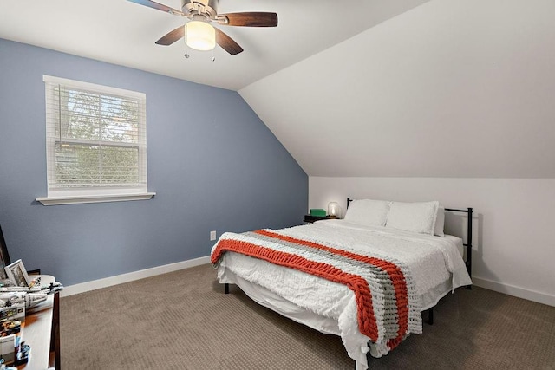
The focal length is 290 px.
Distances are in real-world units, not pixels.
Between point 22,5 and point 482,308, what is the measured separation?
4354 mm

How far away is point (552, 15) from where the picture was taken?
1.75 metres

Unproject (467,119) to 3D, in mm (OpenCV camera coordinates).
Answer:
(1753, -607, 2639)

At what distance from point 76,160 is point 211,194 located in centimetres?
152

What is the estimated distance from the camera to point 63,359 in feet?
6.10

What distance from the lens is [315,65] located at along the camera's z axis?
9.70 feet

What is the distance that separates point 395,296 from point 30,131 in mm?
3313

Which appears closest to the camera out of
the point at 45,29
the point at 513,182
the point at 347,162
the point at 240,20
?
the point at 240,20

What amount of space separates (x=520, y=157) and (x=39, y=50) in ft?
14.9

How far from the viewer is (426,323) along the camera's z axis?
2.30m

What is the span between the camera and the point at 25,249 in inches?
103

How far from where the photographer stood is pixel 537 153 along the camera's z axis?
2541 mm

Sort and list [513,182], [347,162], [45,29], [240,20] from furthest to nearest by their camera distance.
[347,162]
[513,182]
[45,29]
[240,20]

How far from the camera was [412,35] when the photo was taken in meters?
2.23

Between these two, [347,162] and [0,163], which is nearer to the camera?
[0,163]

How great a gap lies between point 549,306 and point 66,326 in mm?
4146

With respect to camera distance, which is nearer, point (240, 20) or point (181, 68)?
point (240, 20)

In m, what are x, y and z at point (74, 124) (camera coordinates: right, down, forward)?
(-2.01, -0.60, 2.84)

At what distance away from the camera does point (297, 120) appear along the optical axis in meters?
3.89

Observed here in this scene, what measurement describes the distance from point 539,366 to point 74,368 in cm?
289

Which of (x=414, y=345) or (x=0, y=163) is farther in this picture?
(x=0, y=163)

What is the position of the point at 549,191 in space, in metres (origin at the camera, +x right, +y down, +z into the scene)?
(2.51, 0.06, 2.65)

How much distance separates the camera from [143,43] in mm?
2576
